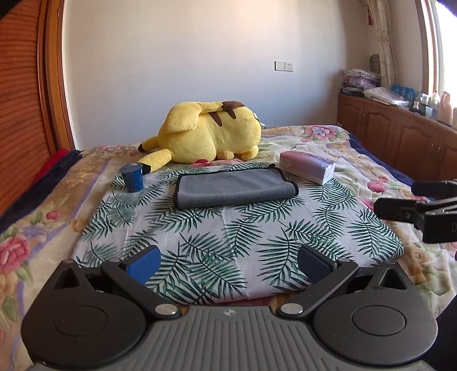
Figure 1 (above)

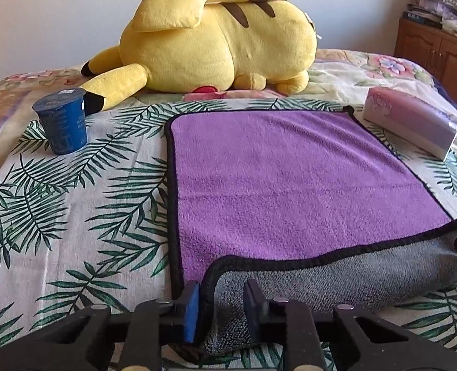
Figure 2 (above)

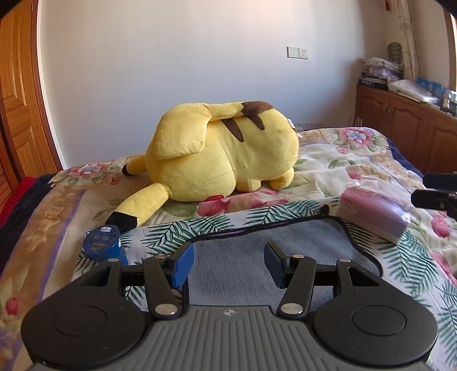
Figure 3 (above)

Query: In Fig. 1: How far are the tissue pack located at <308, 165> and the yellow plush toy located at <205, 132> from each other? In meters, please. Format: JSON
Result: {"estimate_m": 0.368}
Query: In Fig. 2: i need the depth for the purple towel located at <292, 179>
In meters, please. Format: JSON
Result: {"estimate_m": 0.276}
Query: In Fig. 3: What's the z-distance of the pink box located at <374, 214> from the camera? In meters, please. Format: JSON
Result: {"estimate_m": 0.331}
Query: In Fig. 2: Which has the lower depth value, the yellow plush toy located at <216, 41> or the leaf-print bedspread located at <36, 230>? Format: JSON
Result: {"estimate": "leaf-print bedspread"}
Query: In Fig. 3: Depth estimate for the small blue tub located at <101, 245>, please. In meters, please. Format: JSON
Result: {"estimate_m": 0.272}
